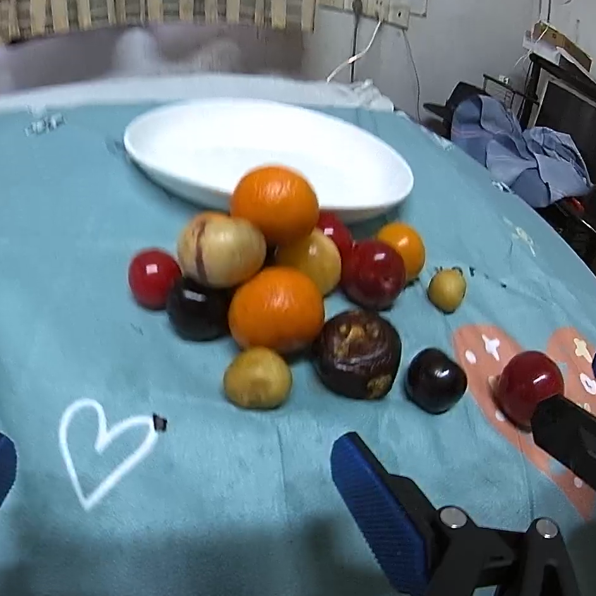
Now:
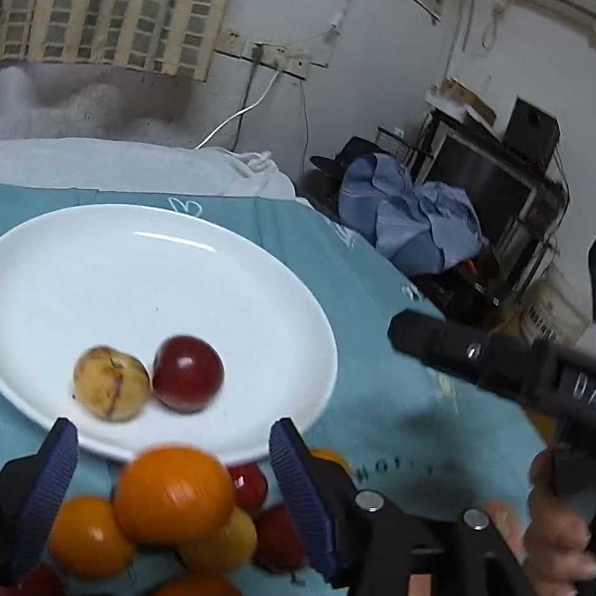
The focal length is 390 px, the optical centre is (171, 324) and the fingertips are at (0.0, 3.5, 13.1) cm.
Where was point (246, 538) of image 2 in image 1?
[331, 257]
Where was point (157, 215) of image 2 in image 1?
[271, 107]
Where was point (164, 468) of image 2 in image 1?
[265, 174]
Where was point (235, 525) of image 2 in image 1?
[321, 244]
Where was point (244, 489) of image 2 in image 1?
[332, 233]
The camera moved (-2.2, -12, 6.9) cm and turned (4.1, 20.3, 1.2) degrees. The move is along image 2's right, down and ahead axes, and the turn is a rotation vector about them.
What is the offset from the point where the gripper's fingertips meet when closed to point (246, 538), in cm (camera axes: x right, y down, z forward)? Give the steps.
Match in image 1: (331, 257)
Lens distortion: too large to triangulate
Depth by eye ≈ 15.2 cm
Right of the camera ≈ 3.3 cm
Down from the camera ≈ 9.6 cm
From the fingertips = (right, down, depth) - fingertips = (3.3, 9.6, 15.2) - (0.0, 3.5, 13.1) = (3.3, 6.1, 2.1) cm
Would closing now pinch that exact spot? no
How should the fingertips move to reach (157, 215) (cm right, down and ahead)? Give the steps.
Match in image 1: (271, 107)
Lens distortion: too large to triangulate
Depth by eye ≈ 34.8 cm
Right of the camera ≈ -1.3 cm
Down from the camera ≈ -10.0 cm
From the fingertips = (right, down, depth) - fingertips = (-1.3, -10.0, 34.8) - (0.0, 3.5, 13.1) = (-1.3, -13.5, 21.7) cm
Would closing now pinch that exact spot? no
